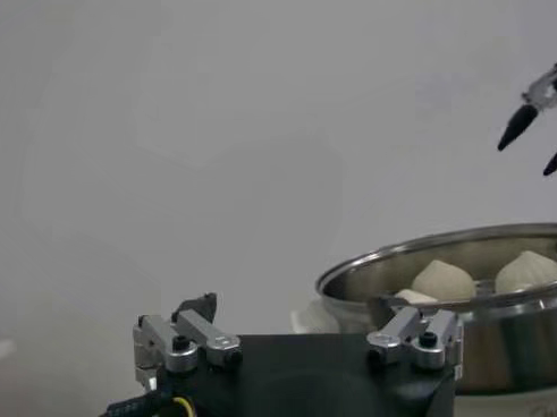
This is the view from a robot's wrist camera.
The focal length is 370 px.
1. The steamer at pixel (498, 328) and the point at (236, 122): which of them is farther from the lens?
Looks like the point at (236, 122).
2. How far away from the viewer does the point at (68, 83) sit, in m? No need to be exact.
I'd estimate 0.69 m.
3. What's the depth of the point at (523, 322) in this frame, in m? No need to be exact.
It's about 0.26 m away.
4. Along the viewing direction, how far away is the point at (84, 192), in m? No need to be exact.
Looks like 0.69 m.
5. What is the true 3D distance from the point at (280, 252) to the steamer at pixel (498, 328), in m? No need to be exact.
approx 0.47 m
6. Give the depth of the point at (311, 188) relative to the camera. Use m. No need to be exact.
It's about 0.71 m away.
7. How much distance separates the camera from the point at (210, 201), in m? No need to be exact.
It's 0.70 m away.
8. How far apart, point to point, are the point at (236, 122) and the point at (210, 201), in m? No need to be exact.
Approximately 0.15 m.
